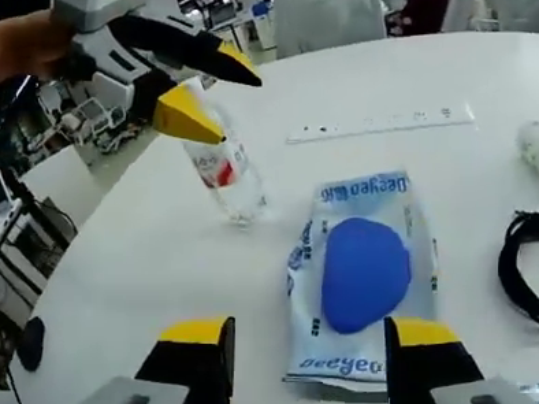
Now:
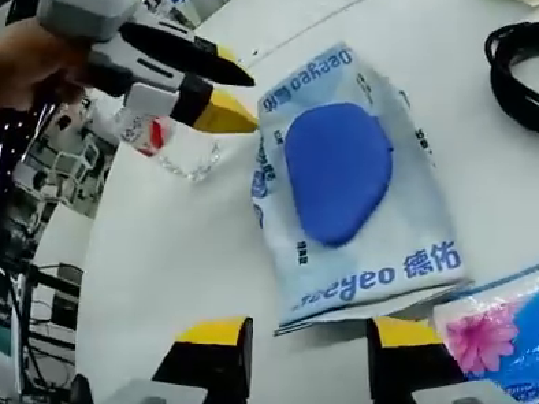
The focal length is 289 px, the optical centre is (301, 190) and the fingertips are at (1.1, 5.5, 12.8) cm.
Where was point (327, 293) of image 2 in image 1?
[329, 364]
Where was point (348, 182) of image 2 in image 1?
[369, 291]
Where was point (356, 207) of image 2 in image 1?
[368, 311]
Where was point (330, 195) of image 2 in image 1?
[351, 293]
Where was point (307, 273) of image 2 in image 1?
[315, 343]
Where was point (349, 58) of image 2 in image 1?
[404, 187]
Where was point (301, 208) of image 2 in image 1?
[325, 293]
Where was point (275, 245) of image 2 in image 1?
[296, 312]
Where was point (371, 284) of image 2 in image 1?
[364, 369]
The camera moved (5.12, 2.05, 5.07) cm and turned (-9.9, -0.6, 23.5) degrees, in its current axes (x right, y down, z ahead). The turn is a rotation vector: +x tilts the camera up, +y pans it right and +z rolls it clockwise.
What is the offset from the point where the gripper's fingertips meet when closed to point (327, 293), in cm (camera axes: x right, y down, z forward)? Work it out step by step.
Match in image 1: (329, 364)
Lens distortion: too large to triangulate
Estimated depth ≈ 15.5 cm
Right of the camera ≈ 1.5 cm
Down from the camera ≈ 5.8 cm
Offset = (right, down, depth) − fingertips = (1.5, 5.8, 15.5) − (1.1, 5.5, 12.8) = (0.4, 0.3, 2.7) cm
If I closed now, would that point be between the fingertips? no
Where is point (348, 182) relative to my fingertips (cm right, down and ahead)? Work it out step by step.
Match in image 1: (369, 291)
Lens distortion: too large to triangulate
Estimated depth ≈ 18.7 cm
Right of the camera = (x − centre x) × depth / focal length = (348 − 301) × 18.7 / 289 = 3.0 cm
Down from the camera = (y − centre y) × depth / focal length = (182 − 190) × 18.7 / 289 = -0.5 cm
Offset = (right, down, depth) − fingertips = (3.0, -0.5, 18.7) − (1.1, 5.5, 12.8) = (1.9, -6.0, 5.9) cm
If I closed now, would that point be between the fingertips? no
